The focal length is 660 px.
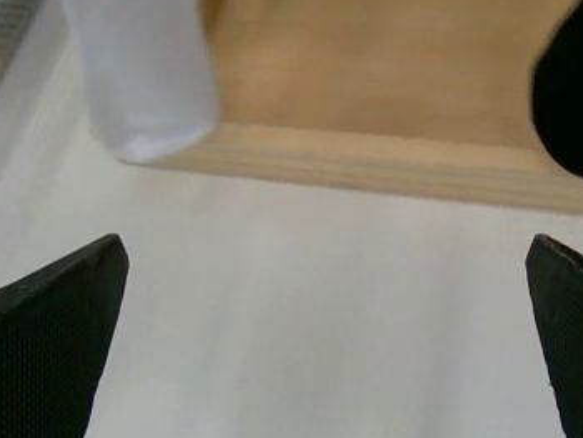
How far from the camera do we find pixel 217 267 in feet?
1.442

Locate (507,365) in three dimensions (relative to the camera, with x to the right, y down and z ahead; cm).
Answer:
(12.2, 8.3, 36.9)

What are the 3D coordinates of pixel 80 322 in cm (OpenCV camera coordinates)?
(-3.9, 1.9, 12.8)

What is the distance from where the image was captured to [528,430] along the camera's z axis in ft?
1.161

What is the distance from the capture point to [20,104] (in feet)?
1.786

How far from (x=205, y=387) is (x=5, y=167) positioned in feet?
0.812

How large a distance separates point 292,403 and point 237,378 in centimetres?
3.8

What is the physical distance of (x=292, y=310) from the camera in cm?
41.5

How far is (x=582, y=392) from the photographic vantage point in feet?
0.384

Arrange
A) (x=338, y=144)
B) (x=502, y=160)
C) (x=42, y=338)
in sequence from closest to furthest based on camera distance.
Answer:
(x=42, y=338) < (x=502, y=160) < (x=338, y=144)

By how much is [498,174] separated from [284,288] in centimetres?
15.1

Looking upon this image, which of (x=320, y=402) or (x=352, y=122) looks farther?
(x=352, y=122)

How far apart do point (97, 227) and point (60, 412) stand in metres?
0.370

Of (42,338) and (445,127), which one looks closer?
(42,338)

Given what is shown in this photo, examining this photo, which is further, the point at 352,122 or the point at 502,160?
the point at 352,122

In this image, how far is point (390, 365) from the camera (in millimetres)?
386

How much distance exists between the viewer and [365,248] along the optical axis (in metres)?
0.419

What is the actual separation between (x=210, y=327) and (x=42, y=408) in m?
0.313

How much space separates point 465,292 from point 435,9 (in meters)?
0.221

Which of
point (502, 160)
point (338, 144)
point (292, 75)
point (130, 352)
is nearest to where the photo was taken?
point (502, 160)

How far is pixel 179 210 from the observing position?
0.465m

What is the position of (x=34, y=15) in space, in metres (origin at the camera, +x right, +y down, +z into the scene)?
(-0.230, -0.183, 0.586)

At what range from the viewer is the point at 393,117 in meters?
0.448
